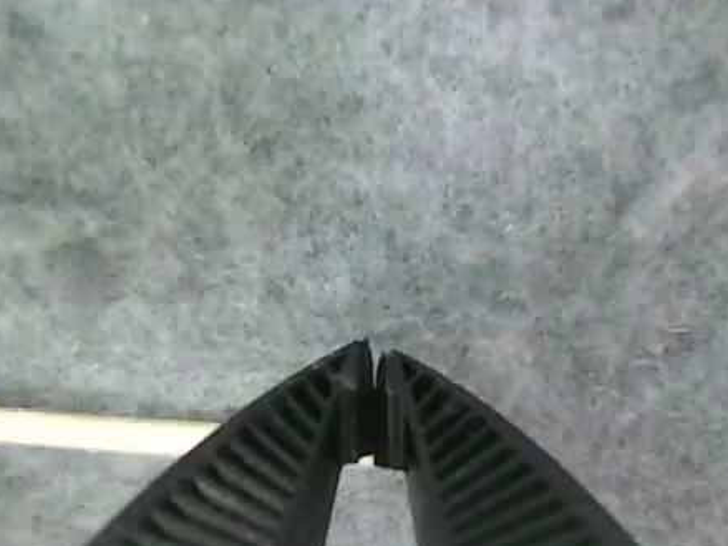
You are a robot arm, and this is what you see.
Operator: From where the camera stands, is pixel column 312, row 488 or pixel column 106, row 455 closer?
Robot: For pixel column 312, row 488 versus pixel column 106, row 455, closer to the camera is pixel column 312, row 488.
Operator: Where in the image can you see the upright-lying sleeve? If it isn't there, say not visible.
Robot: not visible
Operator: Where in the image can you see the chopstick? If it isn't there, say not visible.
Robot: column 53, row 427
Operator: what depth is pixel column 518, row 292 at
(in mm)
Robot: The camera sees pixel column 518, row 292 at a depth of 136mm.
